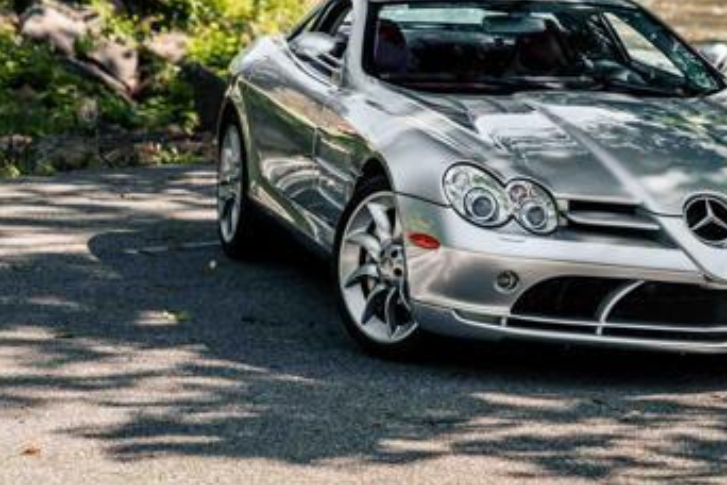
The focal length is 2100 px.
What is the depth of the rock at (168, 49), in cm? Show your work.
Edge pixels: (141, 47), (188, 47)
Actual span ≈ 39.1 cm
Span in the image = 188 - 141 = 47 px
Depth = focal length * actual span / span in the image = 2100 * 39.1 / 47 = 1747.0 cm
